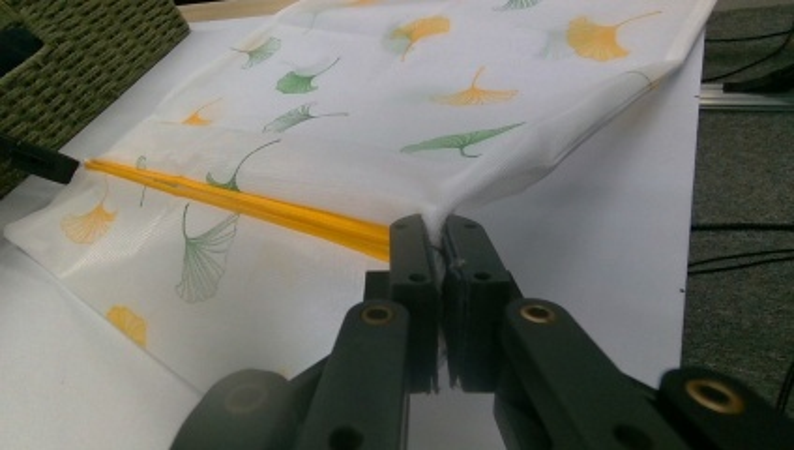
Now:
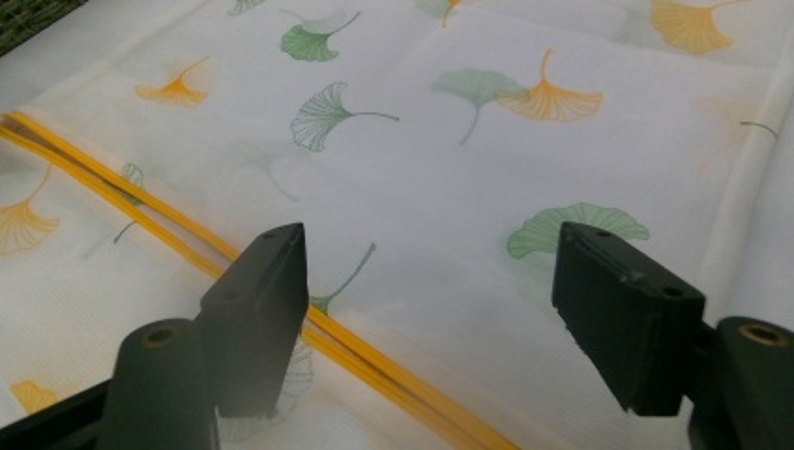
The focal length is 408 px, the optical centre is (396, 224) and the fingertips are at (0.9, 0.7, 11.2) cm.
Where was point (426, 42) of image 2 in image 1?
[386, 72]
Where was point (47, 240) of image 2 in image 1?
[113, 225]
